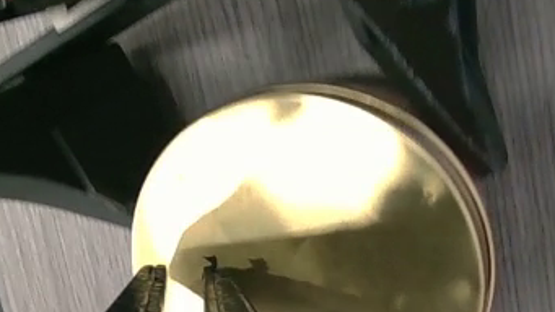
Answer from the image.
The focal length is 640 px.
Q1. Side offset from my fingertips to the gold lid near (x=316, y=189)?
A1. Something like 0.028 m right.

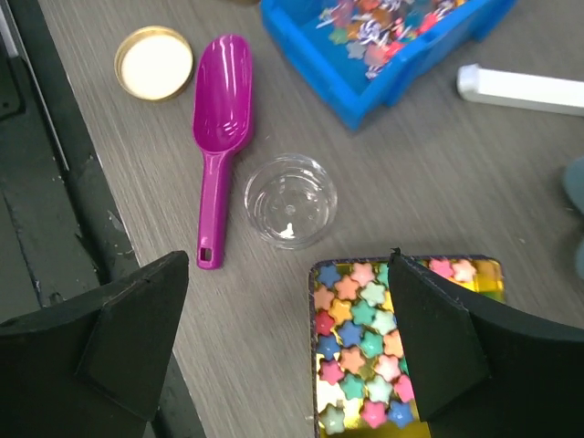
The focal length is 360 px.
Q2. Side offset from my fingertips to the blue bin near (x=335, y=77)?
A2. Something like 0.041 m right.

